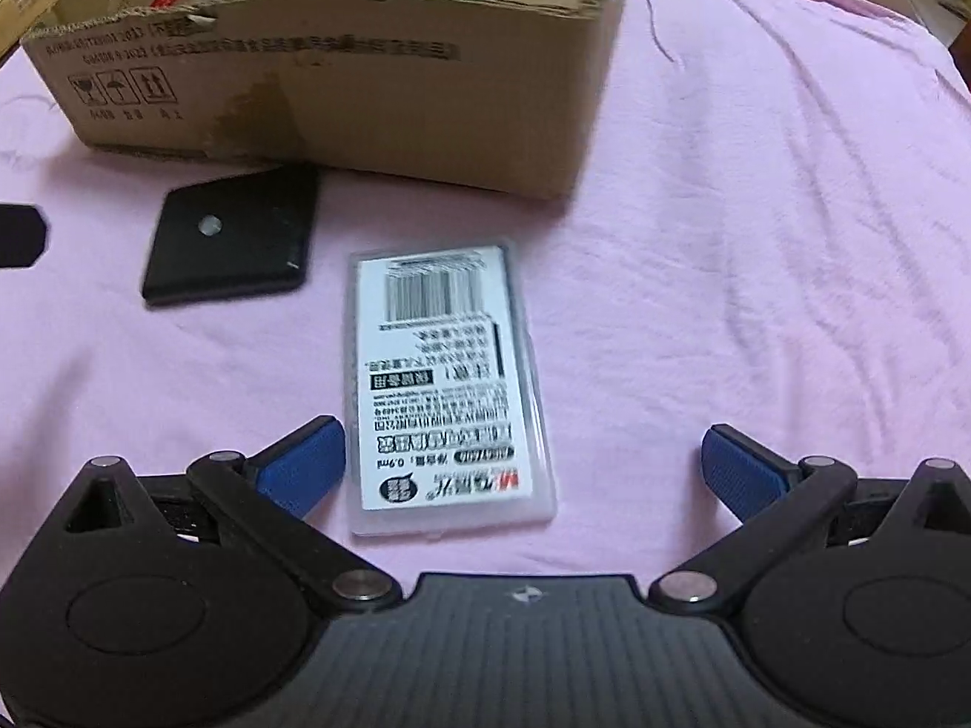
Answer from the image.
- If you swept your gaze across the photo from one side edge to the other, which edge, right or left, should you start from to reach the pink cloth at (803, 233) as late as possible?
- Left
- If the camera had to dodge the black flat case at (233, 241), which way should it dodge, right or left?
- Right
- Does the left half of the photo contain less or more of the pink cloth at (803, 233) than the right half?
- Less
